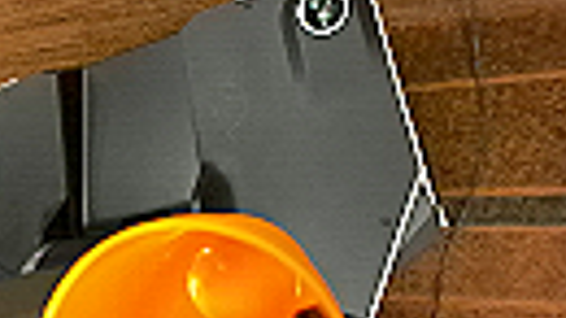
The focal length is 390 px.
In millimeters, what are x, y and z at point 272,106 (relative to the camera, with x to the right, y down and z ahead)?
(-12, -58, 436)

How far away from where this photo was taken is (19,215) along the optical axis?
0.51 meters

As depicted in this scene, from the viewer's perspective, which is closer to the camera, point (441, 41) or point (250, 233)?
point (250, 233)

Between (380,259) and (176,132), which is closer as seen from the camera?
(380,259)

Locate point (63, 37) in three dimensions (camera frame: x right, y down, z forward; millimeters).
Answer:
(-443, -246, 767)

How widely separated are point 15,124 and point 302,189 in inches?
16.44

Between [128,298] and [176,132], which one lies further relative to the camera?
[176,132]

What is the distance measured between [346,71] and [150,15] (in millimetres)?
452

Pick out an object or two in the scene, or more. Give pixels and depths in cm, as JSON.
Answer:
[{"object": "orange bowl", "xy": [189, 285], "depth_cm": 15.1}]

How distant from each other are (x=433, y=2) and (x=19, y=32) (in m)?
0.79

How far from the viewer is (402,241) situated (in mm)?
390

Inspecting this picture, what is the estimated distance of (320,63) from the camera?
16.81 inches

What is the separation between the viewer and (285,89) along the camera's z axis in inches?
17.11

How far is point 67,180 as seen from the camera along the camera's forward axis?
1.643 ft

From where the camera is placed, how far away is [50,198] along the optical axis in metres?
0.50

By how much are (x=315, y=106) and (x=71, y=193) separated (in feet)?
1.10

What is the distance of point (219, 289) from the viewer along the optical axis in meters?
0.15

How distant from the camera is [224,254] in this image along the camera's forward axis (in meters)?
0.15
